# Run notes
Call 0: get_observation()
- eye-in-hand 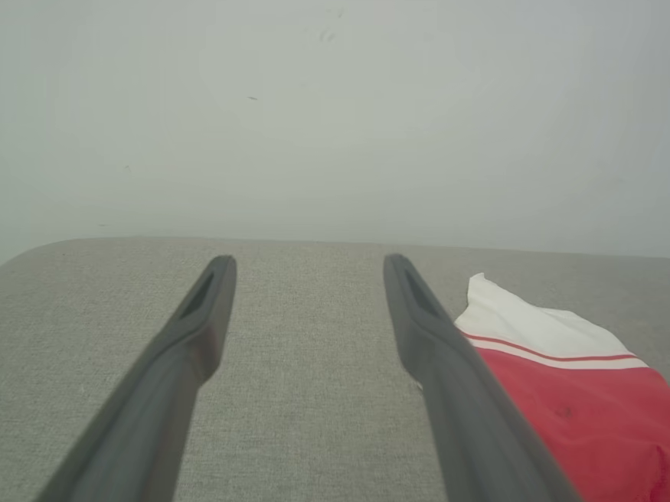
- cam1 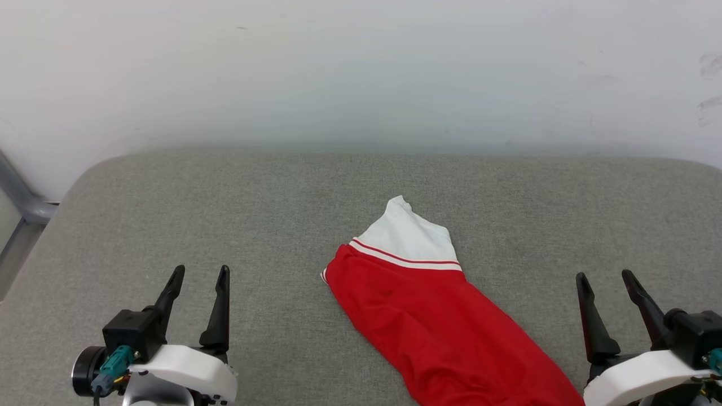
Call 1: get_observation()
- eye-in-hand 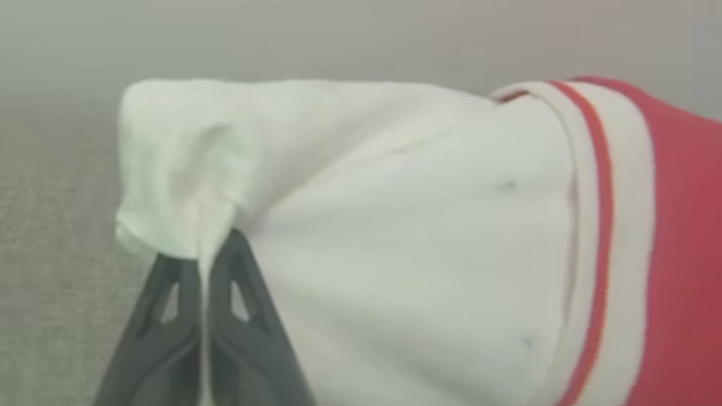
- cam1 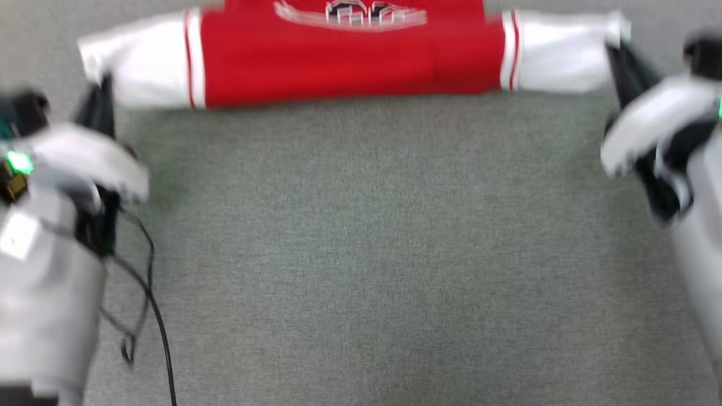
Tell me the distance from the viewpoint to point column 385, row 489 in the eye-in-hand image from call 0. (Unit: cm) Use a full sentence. Looking through the camera, point column 385, row 489 in the eye-in-hand image from call 0 is about 22.5 cm away.
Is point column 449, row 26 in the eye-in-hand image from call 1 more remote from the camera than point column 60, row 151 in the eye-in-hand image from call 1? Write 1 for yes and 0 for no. 1
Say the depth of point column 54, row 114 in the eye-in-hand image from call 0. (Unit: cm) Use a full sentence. Looking through the camera, point column 54, row 114 in the eye-in-hand image from call 0 is about 54.8 cm away.
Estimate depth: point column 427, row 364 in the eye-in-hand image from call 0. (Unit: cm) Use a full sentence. As far as I can tell, point column 427, row 364 in the eye-in-hand image from call 0 is 7.6 cm from the camera.
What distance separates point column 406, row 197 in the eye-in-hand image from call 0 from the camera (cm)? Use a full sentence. The distance between the lens and point column 406, row 197 in the eye-in-hand image from call 0 is 65.3 cm.
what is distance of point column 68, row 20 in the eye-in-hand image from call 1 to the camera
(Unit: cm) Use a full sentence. In camera coordinates, point column 68, row 20 in the eye-in-hand image from call 1 has a depth of 36.6 cm.
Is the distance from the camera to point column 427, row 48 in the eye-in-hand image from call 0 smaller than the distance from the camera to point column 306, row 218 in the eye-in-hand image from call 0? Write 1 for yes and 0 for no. 1
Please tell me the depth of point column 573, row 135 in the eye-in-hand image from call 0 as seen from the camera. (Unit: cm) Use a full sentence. The camera is separated from point column 573, row 135 in the eye-in-hand image from call 0 by 62.2 cm.
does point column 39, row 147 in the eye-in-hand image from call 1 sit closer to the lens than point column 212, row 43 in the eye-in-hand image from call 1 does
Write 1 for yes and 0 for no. 1
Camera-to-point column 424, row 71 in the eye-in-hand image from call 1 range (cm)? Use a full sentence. In camera coordinates, point column 424, row 71 in the eye-in-hand image from call 1 has a depth of 42.6 cm.
